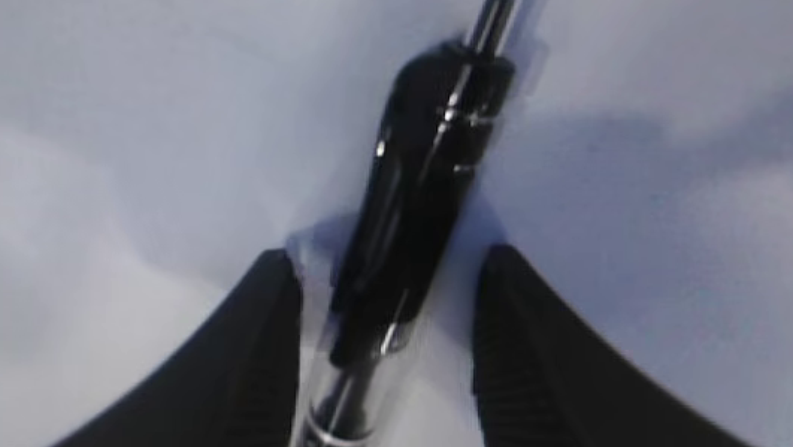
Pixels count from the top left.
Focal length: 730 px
What's the distance to the pen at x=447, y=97 from the camera position (cm)?
Answer:
9.9 cm
Which vertical adjustment, up or down in the camera picture, aims the jaws straight at the pen?
Answer:
Up
how much do we shift the wrist sideways to center the fingers on the pen
[cm]
Answer:
Right: 0.9 cm
